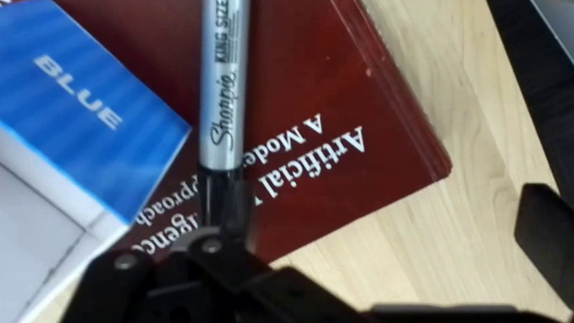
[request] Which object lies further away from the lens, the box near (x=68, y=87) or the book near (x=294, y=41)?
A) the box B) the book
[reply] B
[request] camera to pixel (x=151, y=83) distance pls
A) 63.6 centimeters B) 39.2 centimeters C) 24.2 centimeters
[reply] C
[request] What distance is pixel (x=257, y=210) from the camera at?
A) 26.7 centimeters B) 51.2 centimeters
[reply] A
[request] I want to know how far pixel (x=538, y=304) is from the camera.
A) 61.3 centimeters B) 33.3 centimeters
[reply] B
